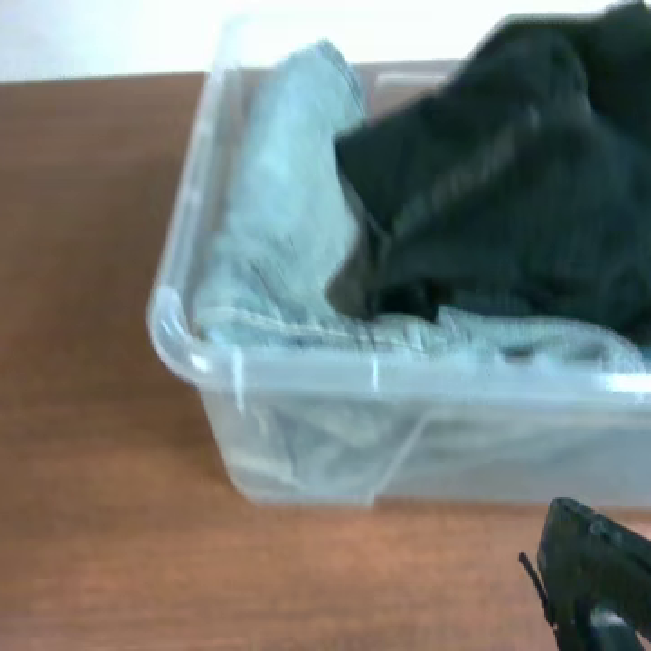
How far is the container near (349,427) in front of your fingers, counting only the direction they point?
Approx. 4 in.
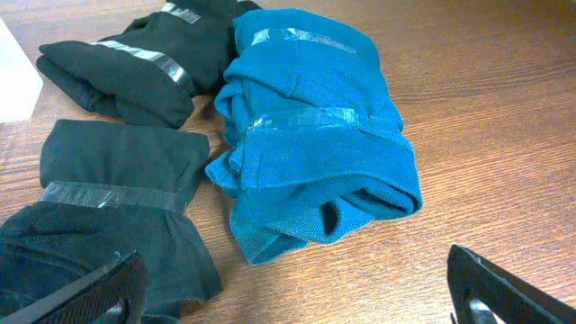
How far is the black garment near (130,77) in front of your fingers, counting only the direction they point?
Approx. 6 in.
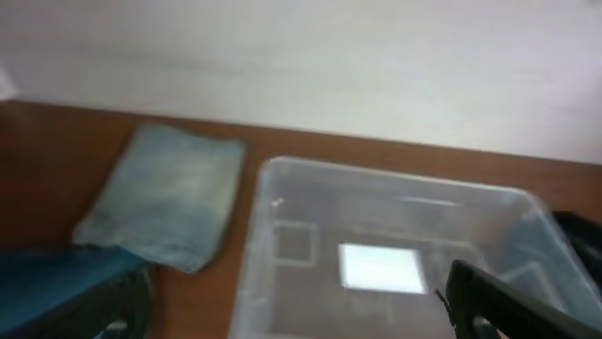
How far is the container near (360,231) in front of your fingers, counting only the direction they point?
Approx. 13 in.
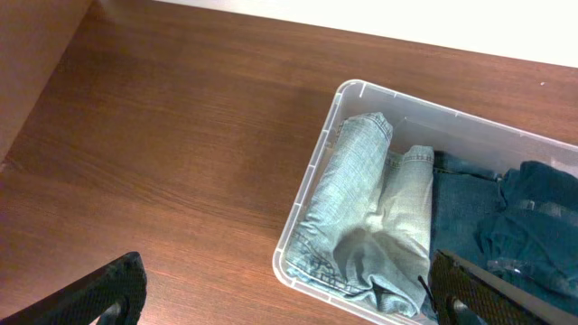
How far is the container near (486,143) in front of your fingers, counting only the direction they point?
Approx. 12 in.
